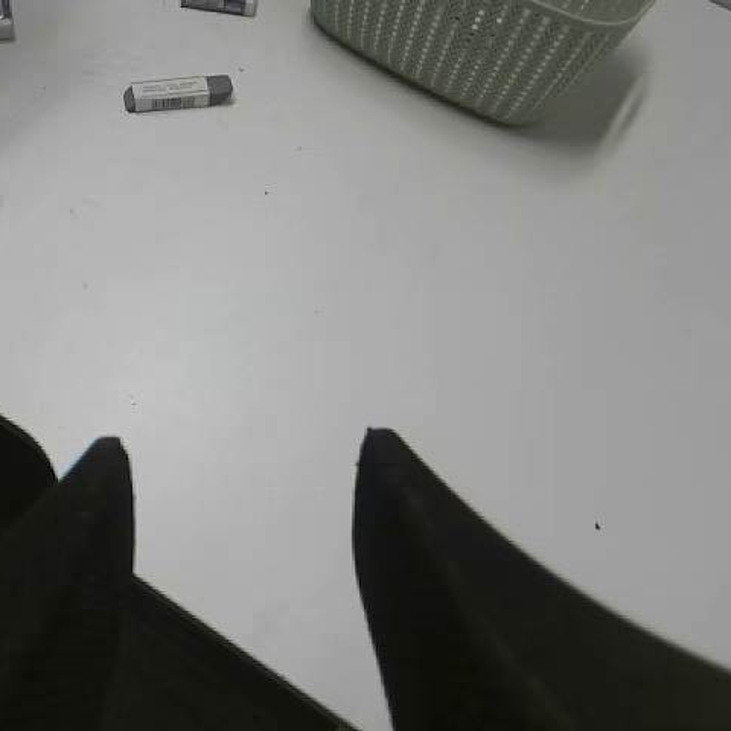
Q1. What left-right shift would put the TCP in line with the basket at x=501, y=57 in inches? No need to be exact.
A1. Estimate: 6 inches to the right.

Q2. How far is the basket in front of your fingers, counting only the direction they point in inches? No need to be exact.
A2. It's 14 inches.

